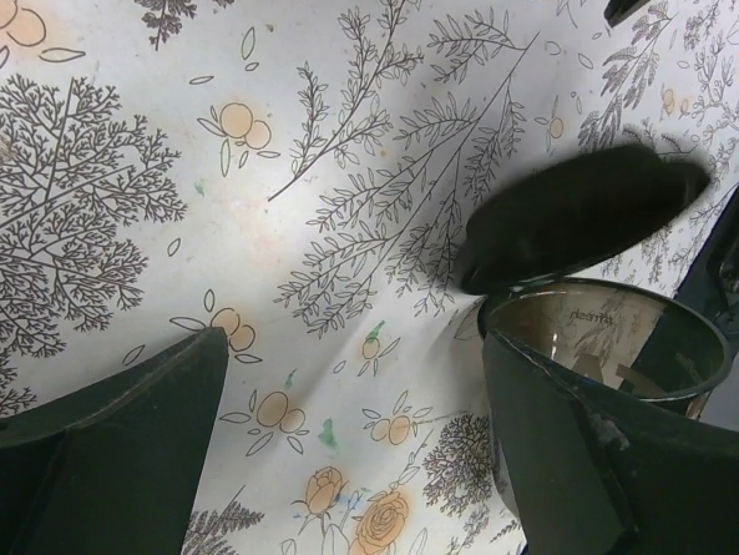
am i right that point (148,395) is further from camera than point (573,77)
Answer: No
Tell me the distance between the camera and point (448,125). Report lengths in inches.
Answer: 7.4 inches
i need the depth for the cup at pixel (618,341)
Report lengths in inches.
Answer: 8.6 inches
how far away is point (709,447) from the camera in this shot
Report lengths in inches.
Answer: 2.5 inches
Which is closer: point (39,460), point (732,279)?
Answer: Point (39,460)
